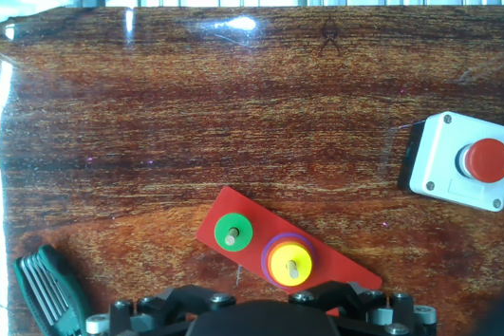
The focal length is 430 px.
To place a cup beside the green disc @ [233, 221] on the side away from the red push button @ [489, 156], should it go right or left of the green disc @ [233, 221] in the image?
Answer:
left
A person stands across from the camera looking straight at it. To that person, is the tiny yellow disc @ [289, 252] on the right or left side of the red push button @ [489, 156]?
Answer:
right
Pulling a blind down over this picture from the top, which disappears first: the red push button @ [489, 156] or the tiny yellow disc @ [289, 252]?
Answer:
the red push button
